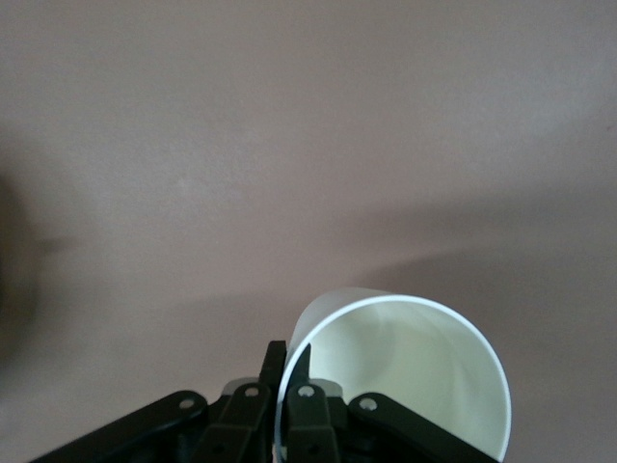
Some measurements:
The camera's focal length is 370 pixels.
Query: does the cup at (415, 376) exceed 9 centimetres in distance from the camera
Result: Yes.
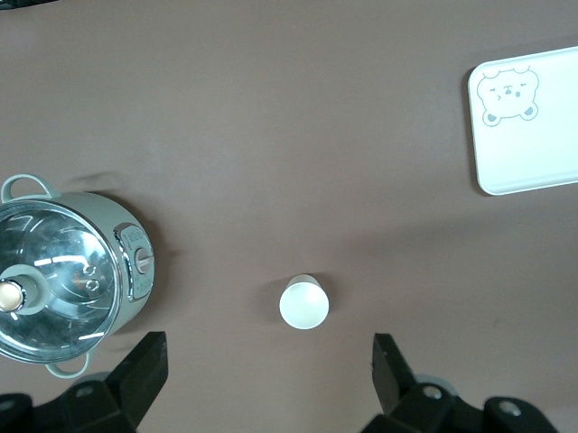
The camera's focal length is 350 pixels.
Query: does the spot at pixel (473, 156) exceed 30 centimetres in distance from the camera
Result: Yes.
